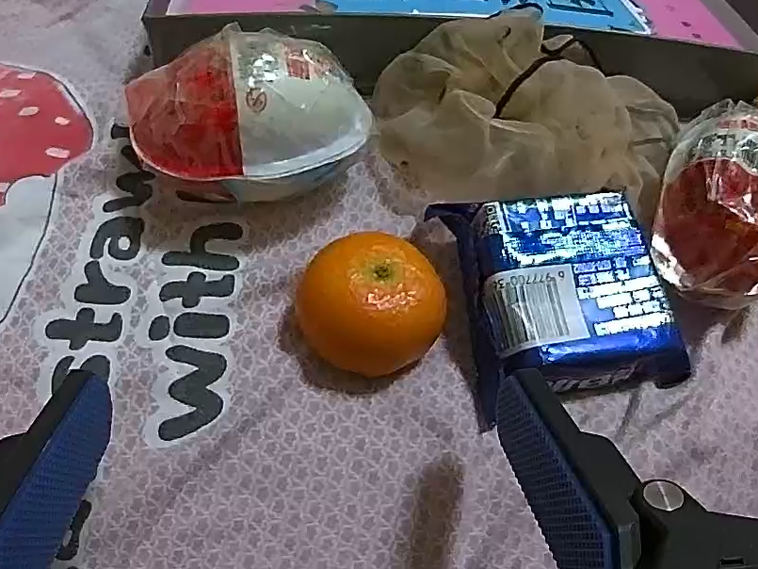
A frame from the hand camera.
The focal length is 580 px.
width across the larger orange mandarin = 3.9 cm
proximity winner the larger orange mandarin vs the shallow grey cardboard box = the larger orange mandarin
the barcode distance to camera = 14.3 cm
